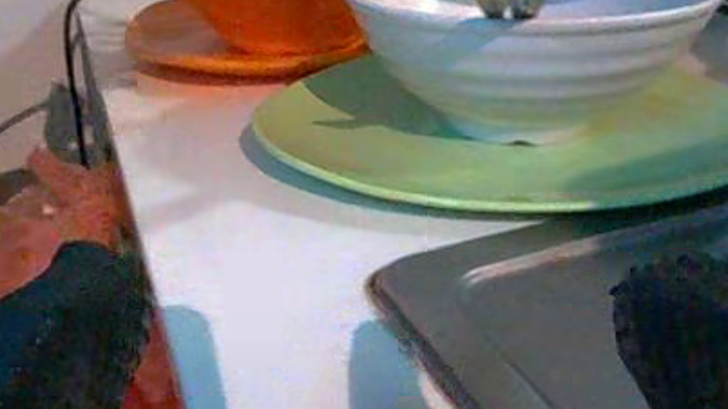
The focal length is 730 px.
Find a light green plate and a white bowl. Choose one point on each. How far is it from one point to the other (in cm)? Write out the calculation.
Light green plate: pixel (689, 136), depth ≈ 30.5 cm
White bowl: pixel (504, 78), depth ≈ 26.8 cm
Offset across the image ≈ 8.8 cm
Depth offset = 30.5 − 26.8 = 3.7 cm
Straight-line distance = √(offset across the image² + depth offset²) = √(8.8² + 3.7²) = 9.5 cm
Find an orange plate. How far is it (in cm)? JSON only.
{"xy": [169, 33], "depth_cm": 50.1}
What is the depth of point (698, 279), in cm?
9.0
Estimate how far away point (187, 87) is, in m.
0.44
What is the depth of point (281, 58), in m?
0.44
